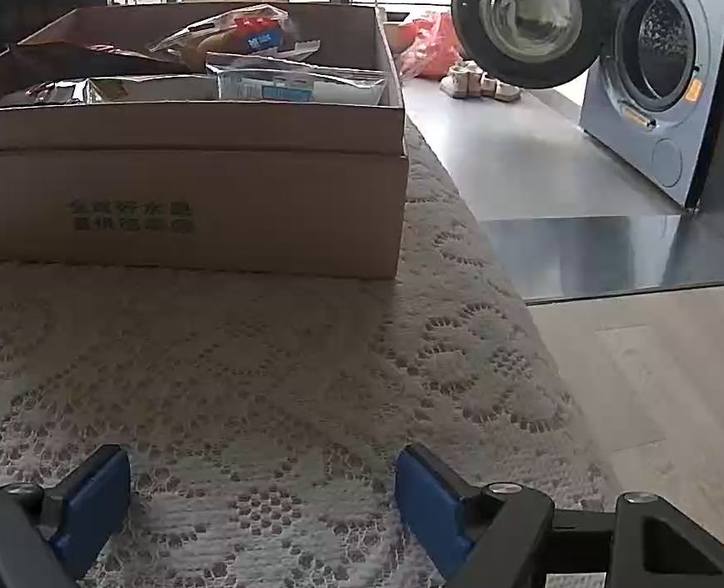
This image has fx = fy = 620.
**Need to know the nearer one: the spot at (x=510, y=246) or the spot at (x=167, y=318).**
The spot at (x=167, y=318)

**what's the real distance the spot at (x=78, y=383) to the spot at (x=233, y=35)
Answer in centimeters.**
18.9 centimeters

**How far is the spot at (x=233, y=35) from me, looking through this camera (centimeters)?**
28.1 centimeters

